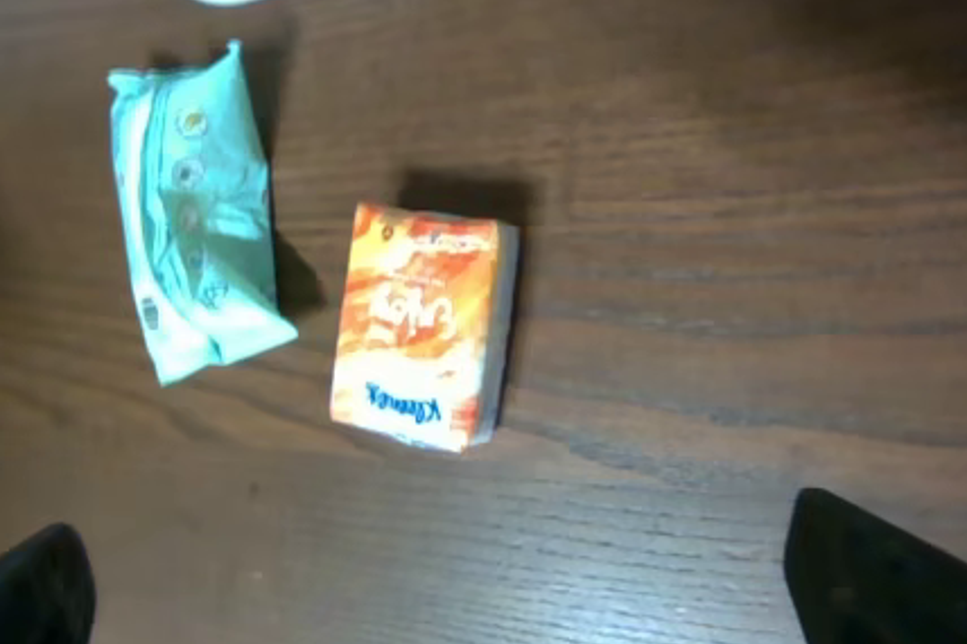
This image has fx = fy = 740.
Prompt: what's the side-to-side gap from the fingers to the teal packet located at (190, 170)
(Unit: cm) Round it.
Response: Looks like 9 centimetres left.

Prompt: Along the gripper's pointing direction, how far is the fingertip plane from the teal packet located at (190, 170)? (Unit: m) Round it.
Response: 0.19 metres or so.

